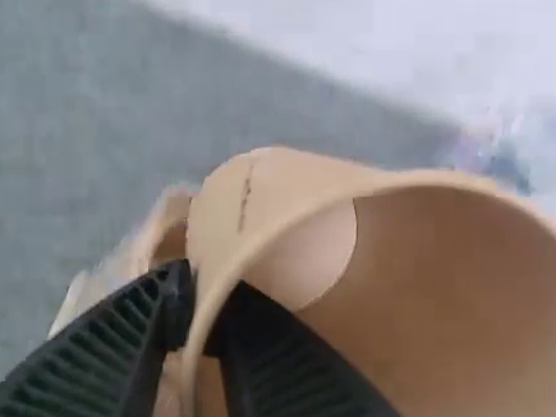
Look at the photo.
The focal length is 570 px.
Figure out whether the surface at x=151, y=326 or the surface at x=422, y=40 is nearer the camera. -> The surface at x=151, y=326.
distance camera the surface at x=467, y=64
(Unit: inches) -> 22.6 inches.
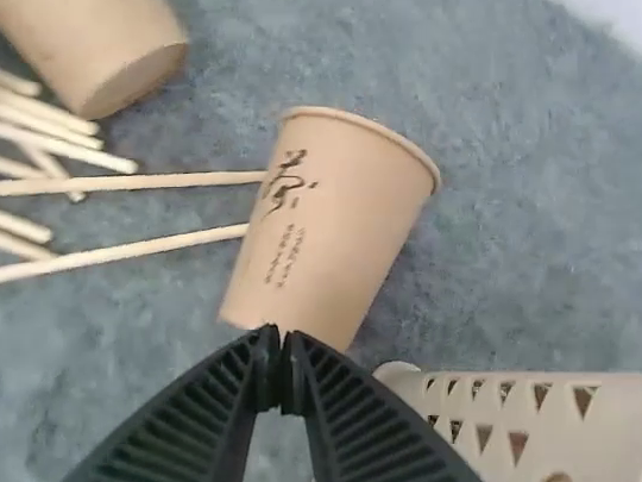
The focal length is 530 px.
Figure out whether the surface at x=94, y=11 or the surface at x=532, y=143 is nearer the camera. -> The surface at x=94, y=11.
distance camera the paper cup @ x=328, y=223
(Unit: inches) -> 7.7 inches.
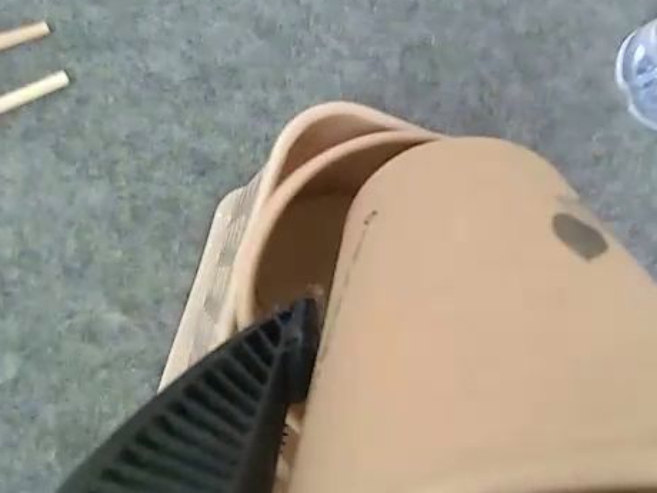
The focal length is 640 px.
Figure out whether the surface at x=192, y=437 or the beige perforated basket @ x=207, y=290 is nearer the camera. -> The surface at x=192, y=437.
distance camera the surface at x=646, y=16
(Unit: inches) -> 14.2 inches.
